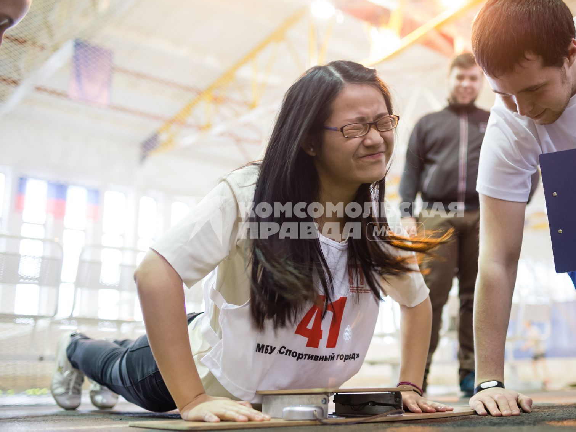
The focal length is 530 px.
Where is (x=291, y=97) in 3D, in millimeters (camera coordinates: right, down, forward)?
(7, -253, 1145)

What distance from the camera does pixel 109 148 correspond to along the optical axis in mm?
8537

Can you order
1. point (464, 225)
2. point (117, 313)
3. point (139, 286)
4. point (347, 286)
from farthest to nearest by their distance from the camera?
point (117, 313)
point (464, 225)
point (347, 286)
point (139, 286)

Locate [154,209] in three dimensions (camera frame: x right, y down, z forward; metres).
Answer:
(-2.19, -0.11, 8.87)

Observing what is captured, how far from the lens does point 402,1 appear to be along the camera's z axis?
4.42 meters

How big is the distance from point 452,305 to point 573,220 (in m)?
3.34

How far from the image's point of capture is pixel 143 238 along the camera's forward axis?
8240mm

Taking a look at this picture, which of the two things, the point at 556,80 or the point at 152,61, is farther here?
the point at 152,61

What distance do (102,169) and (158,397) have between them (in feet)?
25.1

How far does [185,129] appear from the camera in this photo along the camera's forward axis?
8189mm

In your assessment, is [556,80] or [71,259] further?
[71,259]

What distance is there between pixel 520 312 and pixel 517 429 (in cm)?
477

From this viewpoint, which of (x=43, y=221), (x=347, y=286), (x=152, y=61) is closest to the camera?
(x=347, y=286)

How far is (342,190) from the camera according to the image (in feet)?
3.92

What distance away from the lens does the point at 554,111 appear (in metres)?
1.10

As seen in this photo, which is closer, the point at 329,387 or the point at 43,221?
the point at 329,387

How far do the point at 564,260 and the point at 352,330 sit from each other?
469 mm

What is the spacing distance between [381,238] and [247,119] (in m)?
5.75

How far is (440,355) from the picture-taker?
298 inches

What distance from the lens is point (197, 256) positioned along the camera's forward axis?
0.96 metres

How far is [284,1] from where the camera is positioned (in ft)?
18.9

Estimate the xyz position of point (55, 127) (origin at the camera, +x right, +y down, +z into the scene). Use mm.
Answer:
(-3209, -1227, 7564)

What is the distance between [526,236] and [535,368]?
3967 millimetres
